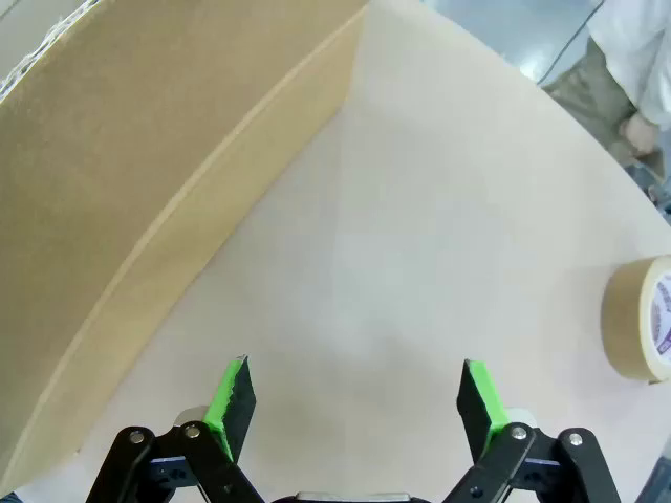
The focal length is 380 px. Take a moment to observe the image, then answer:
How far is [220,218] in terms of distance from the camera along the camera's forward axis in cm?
21.1

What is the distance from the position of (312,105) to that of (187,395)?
0.204m

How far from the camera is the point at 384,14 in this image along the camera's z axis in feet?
0.974

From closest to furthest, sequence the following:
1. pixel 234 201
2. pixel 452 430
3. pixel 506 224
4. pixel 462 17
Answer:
pixel 234 201, pixel 452 430, pixel 506 224, pixel 462 17

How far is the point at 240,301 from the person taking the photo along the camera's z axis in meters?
0.245

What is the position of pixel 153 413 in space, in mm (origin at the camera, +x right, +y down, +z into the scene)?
(-125, 106, 225)

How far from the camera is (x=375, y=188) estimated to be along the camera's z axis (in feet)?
0.879

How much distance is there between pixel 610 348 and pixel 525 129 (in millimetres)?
207

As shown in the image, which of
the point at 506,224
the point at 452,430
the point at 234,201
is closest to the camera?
the point at 234,201

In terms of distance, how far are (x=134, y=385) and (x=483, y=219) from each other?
0.921ft

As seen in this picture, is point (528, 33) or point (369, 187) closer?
point (369, 187)

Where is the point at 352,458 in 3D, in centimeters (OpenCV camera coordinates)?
(1.1, 13.6, 23.6)

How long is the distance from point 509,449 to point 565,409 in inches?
9.46

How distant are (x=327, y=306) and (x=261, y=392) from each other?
2.85 inches

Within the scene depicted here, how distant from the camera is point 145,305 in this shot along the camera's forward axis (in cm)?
18.9

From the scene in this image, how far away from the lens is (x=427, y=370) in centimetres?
25.1

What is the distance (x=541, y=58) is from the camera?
4.492 ft

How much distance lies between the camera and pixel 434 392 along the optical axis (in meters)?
0.249

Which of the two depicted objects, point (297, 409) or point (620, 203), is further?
point (620, 203)

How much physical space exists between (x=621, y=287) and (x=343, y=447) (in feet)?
0.867

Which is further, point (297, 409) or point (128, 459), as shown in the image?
point (297, 409)

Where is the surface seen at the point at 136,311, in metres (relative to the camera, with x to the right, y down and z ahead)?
(-0.107, 0.028, 0.183)

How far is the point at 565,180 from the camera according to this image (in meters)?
0.291
